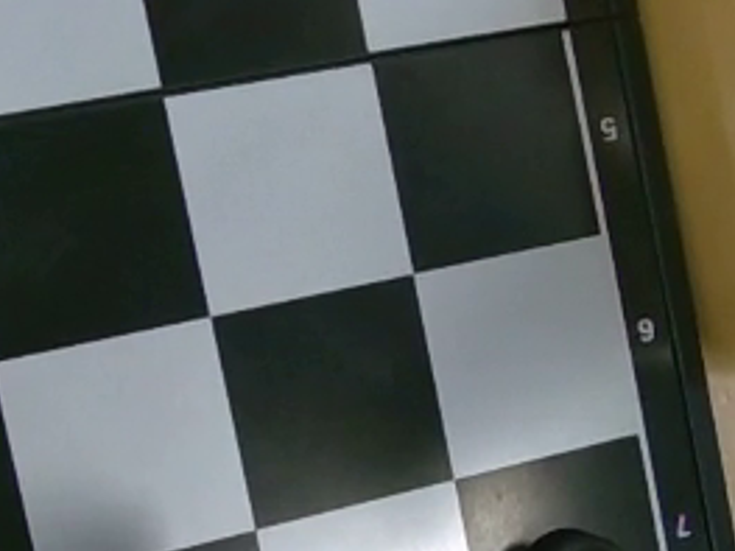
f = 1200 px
> The spot at pixel (702,88) is how far from the camera? Roughly is fine. Tell me briefly.
It's about 7 inches away.
> Report the depth value at the spot at pixel (219,132). Roughly is fine. Tell me briefly.
About 7 inches from the camera.
> Depth estimate for the spot at pixel (688,127), please. Roughly is fine. Tell me briefly.
Somewhere near 8 inches.
> Determine the distance from the spot at pixel (314,412) to the spot at pixel (702,88). Roughly is fine. Tell me briefly.
3 inches or so.
> what depth is the spot at pixel (370,9) at
Roughly is fine. Tell me briefly.
Estimated at 7 inches.
> How far from the camera would you say the spot at pixel (456,337) is? Roughly is fine. Tell me briefly.
I'd say 7 inches.
> What's the camera depth reading for the spot at pixel (445,104)? Roughly is fine. Tell me briefly.
About 7 inches.
> Tell me if the spot at pixel (314,412) is nearer to the camera than 13 inches.
yes
